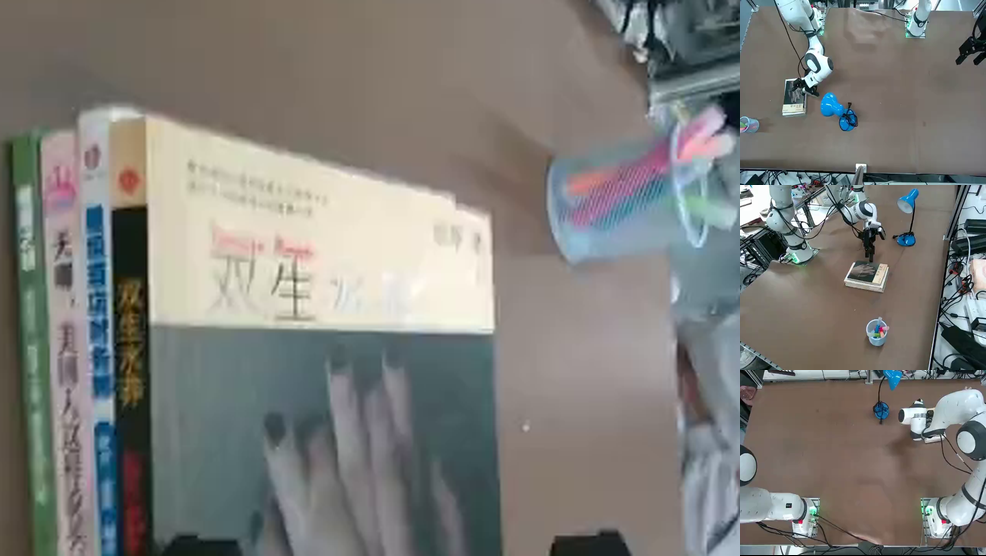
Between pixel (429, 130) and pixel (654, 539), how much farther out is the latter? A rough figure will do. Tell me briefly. Looks like 0.23 m.
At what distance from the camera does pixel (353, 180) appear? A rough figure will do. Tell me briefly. Somewhere near 0.24 m.
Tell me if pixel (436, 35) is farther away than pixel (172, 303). Yes.
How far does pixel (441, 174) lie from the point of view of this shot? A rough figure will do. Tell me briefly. 0.41 m, roughly.
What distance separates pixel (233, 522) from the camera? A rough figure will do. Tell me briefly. Roughly 0.19 m from the viewpoint.
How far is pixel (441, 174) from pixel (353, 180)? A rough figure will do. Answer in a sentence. The distance is about 0.17 m.
